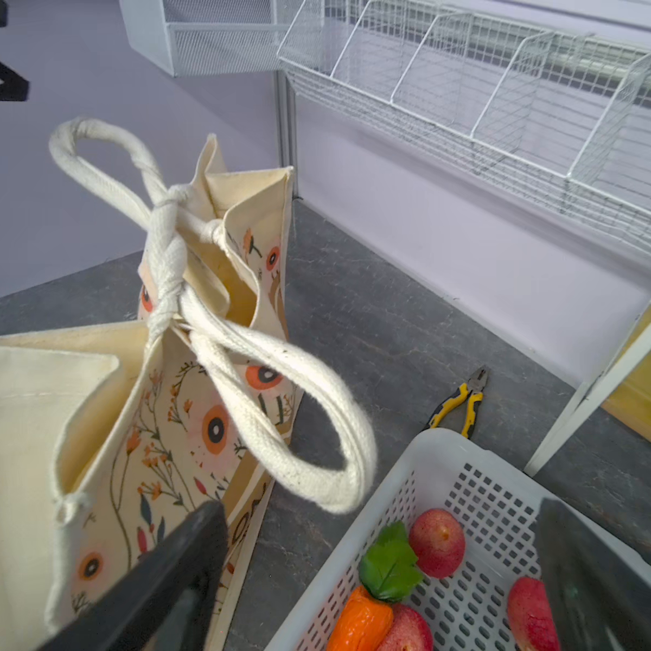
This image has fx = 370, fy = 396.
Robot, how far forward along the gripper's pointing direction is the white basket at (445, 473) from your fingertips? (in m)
0.198 m.
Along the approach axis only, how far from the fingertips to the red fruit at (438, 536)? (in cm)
15.4 cm.
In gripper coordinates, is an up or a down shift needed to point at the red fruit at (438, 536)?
Down.
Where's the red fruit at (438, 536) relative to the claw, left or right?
Right.
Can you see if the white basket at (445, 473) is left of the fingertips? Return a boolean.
False
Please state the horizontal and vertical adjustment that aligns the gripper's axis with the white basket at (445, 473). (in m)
Right 0.069 m; down 0.212 m.
